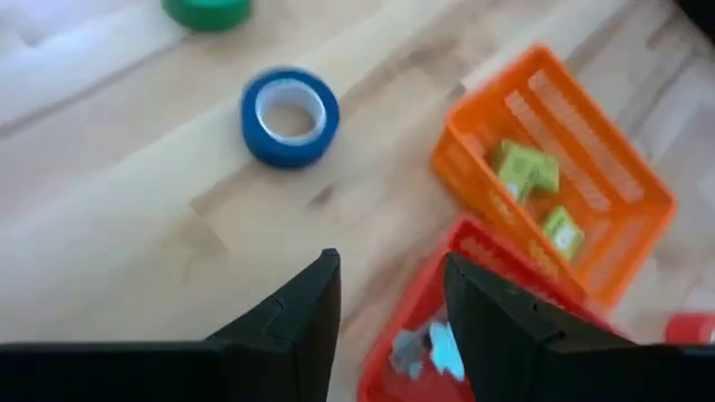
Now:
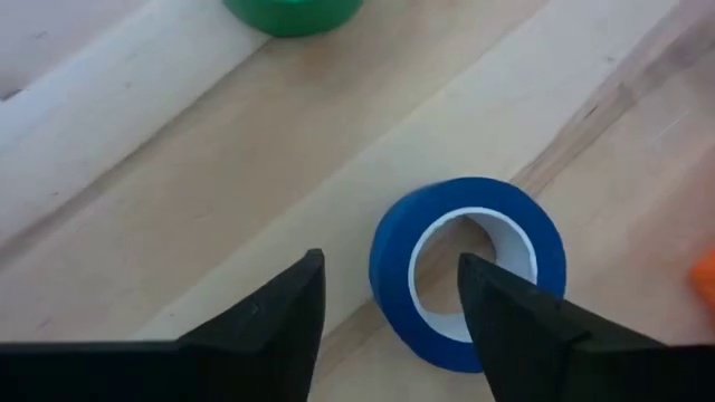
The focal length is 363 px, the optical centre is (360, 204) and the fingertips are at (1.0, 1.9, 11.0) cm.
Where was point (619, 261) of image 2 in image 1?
[393, 155]
